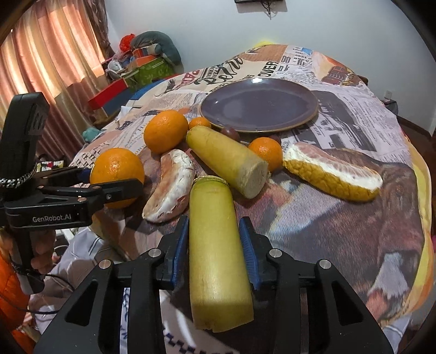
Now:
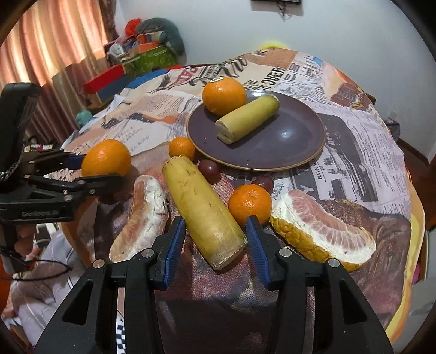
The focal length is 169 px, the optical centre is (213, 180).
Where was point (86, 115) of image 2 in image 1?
[92, 131]
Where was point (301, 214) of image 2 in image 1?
[308, 154]
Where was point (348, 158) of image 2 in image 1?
[342, 121]
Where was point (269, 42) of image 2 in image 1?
[260, 40]
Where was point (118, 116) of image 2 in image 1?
[131, 119]
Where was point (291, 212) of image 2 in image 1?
[299, 153]
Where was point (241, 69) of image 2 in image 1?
[238, 67]
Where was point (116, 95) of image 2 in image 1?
[122, 107]
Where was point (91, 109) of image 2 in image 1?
[98, 124]
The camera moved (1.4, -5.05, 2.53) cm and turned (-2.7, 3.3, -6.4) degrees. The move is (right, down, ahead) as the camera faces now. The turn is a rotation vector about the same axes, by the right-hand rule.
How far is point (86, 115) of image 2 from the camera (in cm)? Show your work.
Match in image 1: (92, 131)
Lens distortion: too large to triangulate
Depth ≈ 116.7 cm
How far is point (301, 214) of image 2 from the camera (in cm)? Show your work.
Match in image 1: (308, 154)
Lens distortion: too large to triangulate
Depth ≈ 12.4 cm
